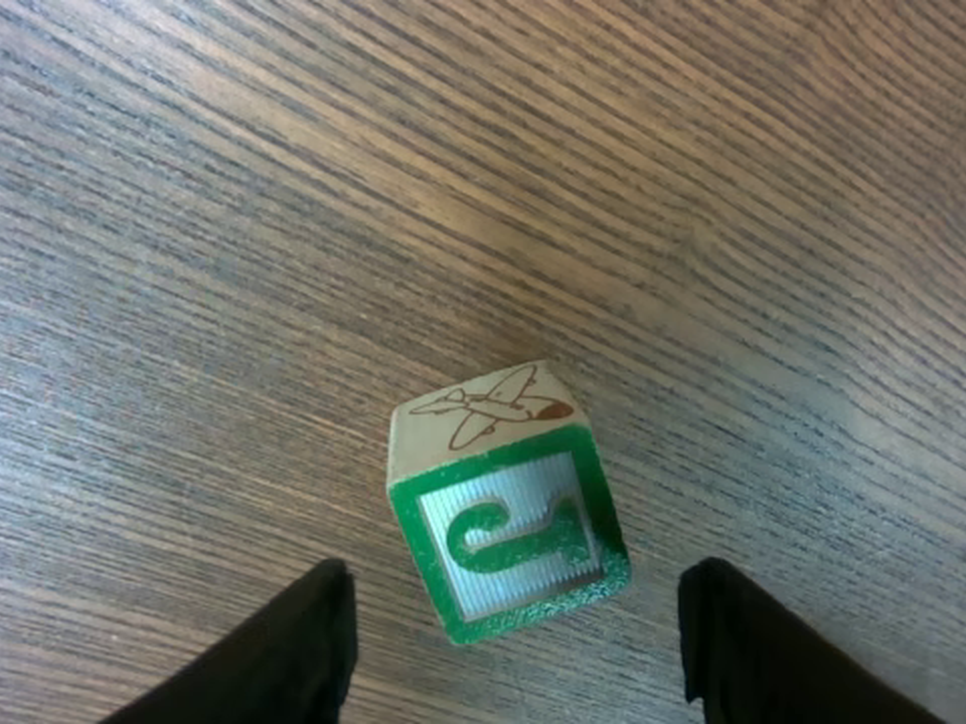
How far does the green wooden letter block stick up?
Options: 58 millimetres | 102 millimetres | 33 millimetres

33 millimetres

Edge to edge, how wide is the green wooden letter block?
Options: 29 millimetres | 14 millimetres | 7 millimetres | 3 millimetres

29 millimetres

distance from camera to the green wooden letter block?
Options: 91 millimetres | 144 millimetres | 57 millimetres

91 millimetres

